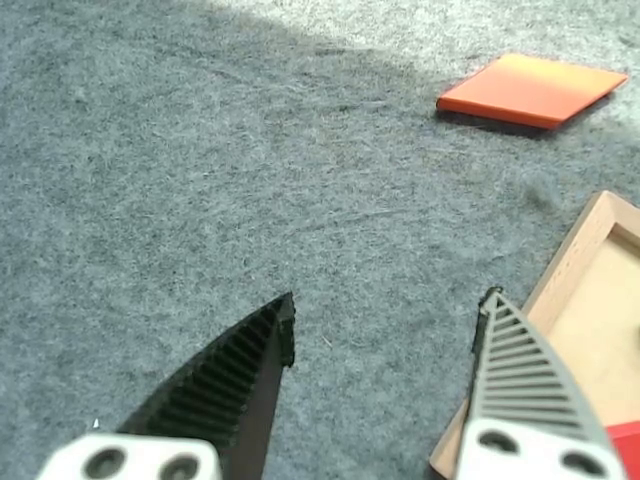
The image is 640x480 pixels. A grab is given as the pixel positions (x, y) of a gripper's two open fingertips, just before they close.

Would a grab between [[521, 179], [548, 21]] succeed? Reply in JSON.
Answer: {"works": true}

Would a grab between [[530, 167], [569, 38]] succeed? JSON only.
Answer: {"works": true}

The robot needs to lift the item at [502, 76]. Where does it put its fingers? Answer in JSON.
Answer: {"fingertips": [[520, 152], [536, 42]]}

